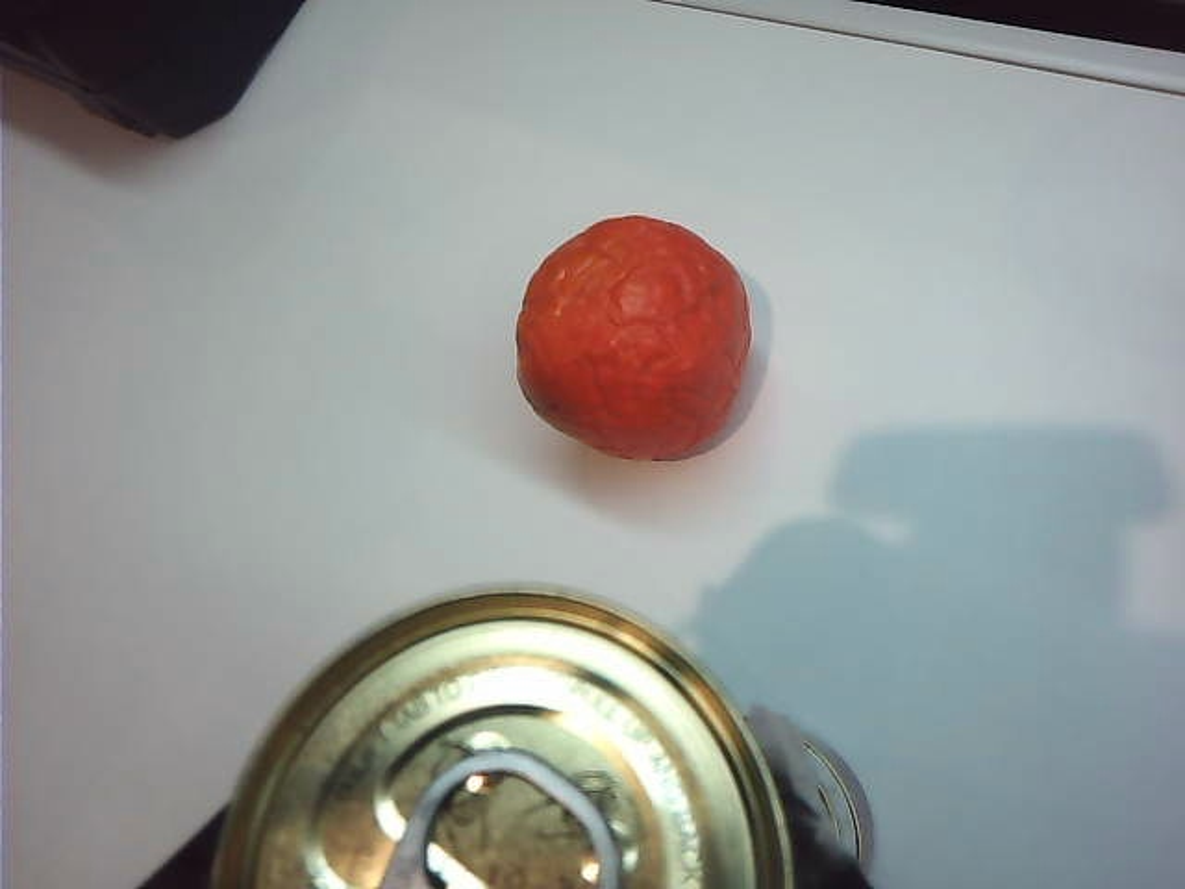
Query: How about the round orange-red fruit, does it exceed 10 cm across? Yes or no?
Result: No.
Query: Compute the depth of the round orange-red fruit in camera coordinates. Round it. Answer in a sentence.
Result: The round orange-red fruit is at a depth of 23 cm.
